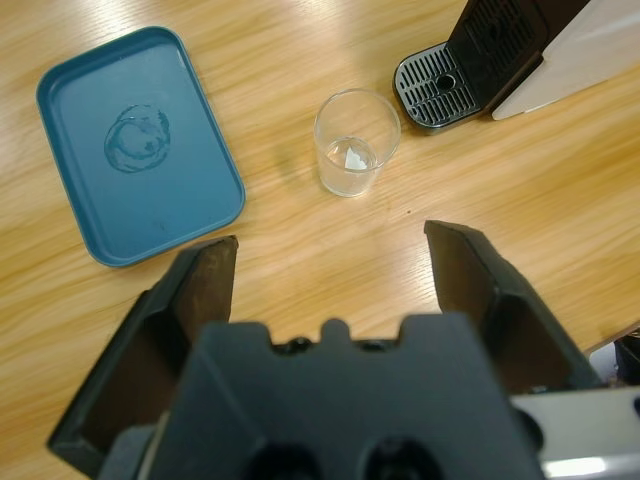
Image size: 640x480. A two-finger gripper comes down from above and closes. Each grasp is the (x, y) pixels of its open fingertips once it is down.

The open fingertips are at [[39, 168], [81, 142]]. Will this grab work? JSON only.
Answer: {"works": true}

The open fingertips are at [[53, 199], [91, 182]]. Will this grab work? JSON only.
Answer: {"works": true}

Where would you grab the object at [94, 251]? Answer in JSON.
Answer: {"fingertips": [[199, 120], [223, 110]]}

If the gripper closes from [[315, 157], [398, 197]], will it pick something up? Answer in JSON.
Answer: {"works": false, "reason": "finger_hits_object"}

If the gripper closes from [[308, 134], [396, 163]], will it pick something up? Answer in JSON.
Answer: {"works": true}

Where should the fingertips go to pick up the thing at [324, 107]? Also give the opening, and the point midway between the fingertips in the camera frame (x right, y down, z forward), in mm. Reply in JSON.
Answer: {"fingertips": [[307, 128], [401, 152]], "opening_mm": 90, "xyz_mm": [26, -110, 276]}

